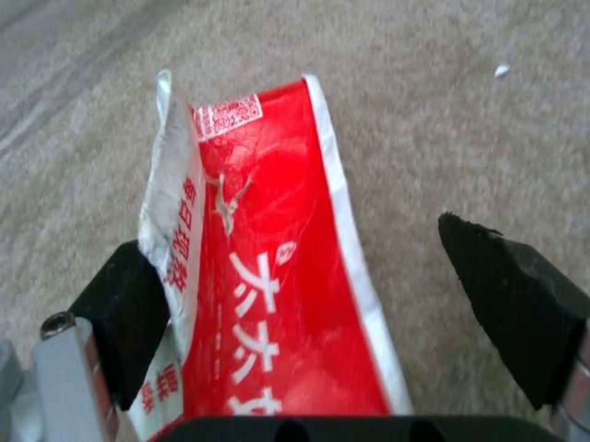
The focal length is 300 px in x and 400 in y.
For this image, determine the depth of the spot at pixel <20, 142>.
22.3 cm.

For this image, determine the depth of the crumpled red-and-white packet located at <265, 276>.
12.6 cm.

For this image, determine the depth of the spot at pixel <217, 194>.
14.1 cm.

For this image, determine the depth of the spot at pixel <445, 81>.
16.3 cm.

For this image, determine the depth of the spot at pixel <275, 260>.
12.8 cm.

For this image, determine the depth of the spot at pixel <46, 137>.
21.8 cm.

